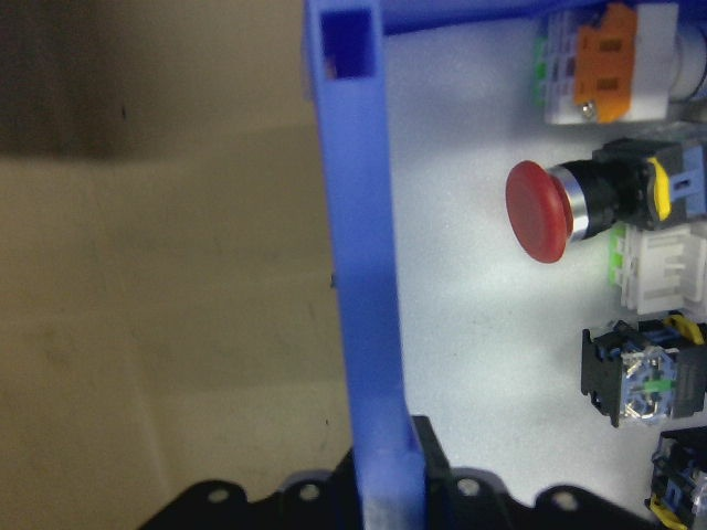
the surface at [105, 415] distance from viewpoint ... 34.5 cm
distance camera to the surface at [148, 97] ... 27.8 cm
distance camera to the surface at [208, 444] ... 35.8 cm
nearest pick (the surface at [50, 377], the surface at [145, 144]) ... the surface at [145, 144]
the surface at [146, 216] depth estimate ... 30.0 cm
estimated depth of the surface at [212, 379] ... 34.0 cm
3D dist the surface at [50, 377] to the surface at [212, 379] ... 10.4 cm
